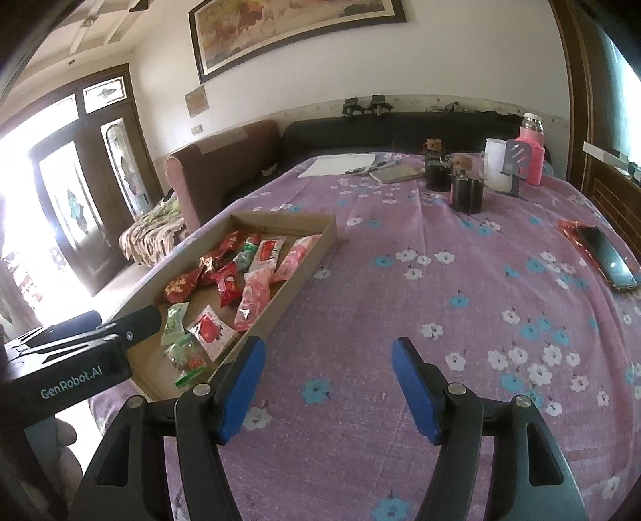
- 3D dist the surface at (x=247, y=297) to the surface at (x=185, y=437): 20.5 centimetres
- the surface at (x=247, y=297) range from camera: 24.9 centimetres
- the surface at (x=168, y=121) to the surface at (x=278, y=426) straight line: 323.6 centimetres
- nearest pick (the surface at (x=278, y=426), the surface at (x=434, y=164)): the surface at (x=278, y=426)
